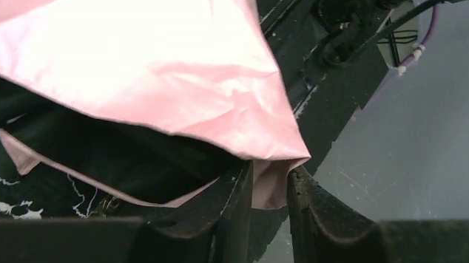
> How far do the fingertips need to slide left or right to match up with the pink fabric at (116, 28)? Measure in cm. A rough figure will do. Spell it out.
Six centimetres to the left.
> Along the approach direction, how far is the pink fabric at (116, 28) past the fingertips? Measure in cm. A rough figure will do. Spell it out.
Three centimetres.
